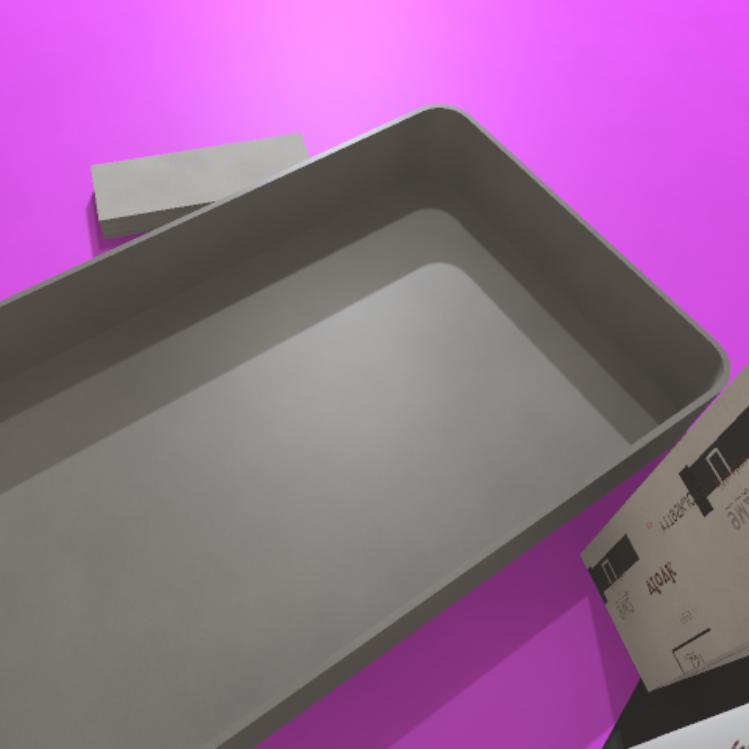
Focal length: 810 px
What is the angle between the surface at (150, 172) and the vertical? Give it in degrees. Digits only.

90

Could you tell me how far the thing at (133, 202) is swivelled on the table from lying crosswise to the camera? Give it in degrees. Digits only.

16

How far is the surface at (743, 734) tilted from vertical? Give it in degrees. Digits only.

0

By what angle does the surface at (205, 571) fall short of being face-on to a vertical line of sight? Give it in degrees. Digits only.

0

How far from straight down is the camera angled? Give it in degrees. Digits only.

32

